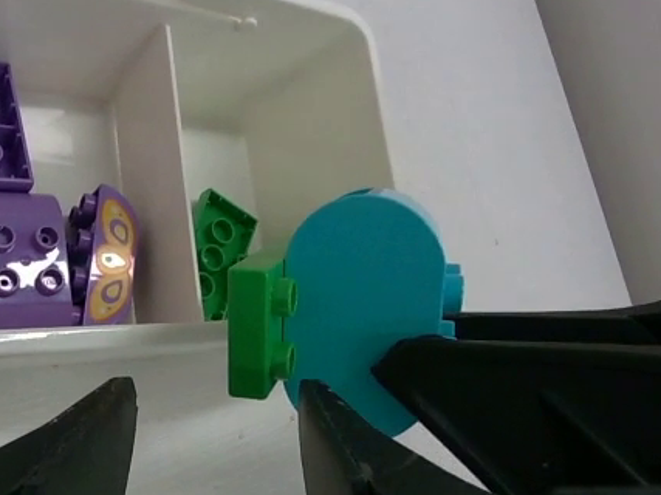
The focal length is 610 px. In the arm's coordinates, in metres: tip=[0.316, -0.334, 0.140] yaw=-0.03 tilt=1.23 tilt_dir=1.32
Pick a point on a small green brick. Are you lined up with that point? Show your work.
Small green brick: pixel (260, 293)
Where the gripper would land if lowered vertically: (224, 391)
Offset right in the picture: about -0.001 m
Offset up in the picture: about 0.020 m
Picture right, in the arm's axes = (cos(yaw), sin(yaw)) = (cos(-0.03), sin(-0.03)) = (1.000, -0.030)
Picture up, in the arm's axes = (-sin(yaw), cos(yaw)) = (0.030, 1.000)
Move = offset right * picture right + offset up * picture up = -0.001 * (1.000, -0.030) + 0.020 * (0.030, 1.000) = (0.000, 0.020) m
Target = tip + move = (0.316, -0.334) + (0.000, 0.020) = (0.316, -0.314) m
Length of the move = sqrt(0.000^2 + 0.020^2) = 0.02000 m
Lined up (within 0.02 m)? 0.02000 >= 0.02, so no
